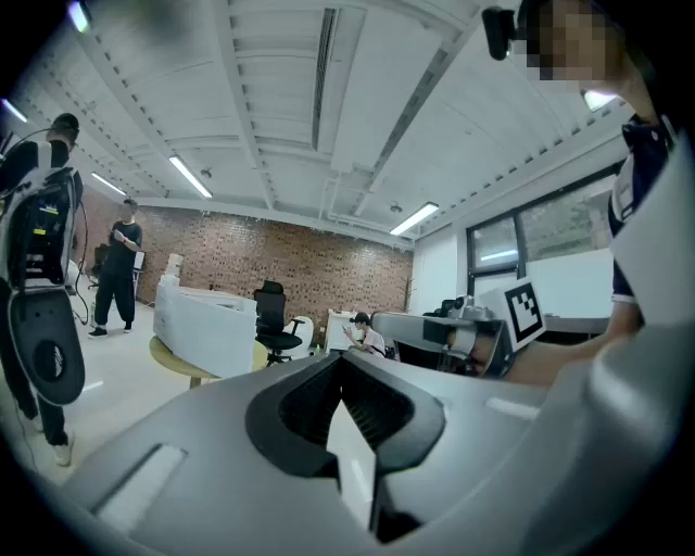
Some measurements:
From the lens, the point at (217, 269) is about 2.977 m away.
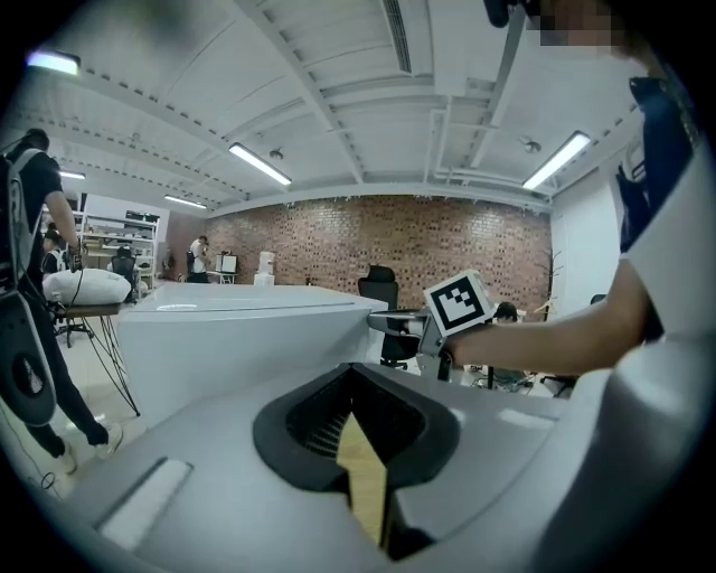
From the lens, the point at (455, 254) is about 2.452 m away.
